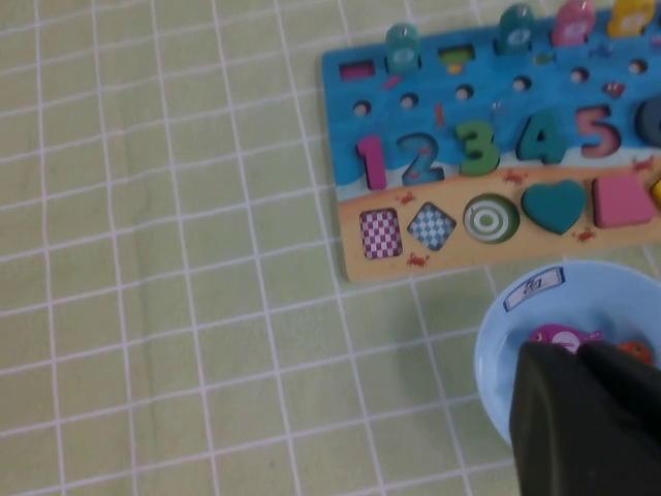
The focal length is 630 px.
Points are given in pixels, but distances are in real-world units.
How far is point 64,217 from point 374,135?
0.23m

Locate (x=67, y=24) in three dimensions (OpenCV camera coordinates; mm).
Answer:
(-220, -193, 529)

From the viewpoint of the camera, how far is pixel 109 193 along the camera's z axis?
1.511ft

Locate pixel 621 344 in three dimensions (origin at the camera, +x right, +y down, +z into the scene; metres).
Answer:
(0.168, 0.052, 0.368)

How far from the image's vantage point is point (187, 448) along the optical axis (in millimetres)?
387

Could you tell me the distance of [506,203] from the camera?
414mm

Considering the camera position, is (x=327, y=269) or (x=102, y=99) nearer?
(x=327, y=269)

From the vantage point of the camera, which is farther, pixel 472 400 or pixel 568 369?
pixel 472 400

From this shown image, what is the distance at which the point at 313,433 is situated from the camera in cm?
38.0

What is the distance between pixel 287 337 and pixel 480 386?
0.431 feet

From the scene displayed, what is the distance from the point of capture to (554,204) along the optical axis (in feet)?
1.32

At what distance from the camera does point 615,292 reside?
360mm

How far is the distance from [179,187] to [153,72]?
108mm

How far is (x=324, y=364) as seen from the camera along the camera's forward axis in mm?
394

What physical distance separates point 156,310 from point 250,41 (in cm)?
22.4

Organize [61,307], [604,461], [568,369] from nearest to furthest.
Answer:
[604,461], [568,369], [61,307]

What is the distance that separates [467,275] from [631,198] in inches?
4.43

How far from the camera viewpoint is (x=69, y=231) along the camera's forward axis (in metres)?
0.45

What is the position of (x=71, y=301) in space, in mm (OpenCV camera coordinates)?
(-178, 32, 433)

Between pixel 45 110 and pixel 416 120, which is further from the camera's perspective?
pixel 45 110

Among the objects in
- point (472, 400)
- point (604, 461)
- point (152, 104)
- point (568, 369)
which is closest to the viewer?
point (604, 461)

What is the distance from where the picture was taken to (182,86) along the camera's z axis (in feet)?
1.60

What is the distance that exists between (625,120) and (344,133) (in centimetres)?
18.9
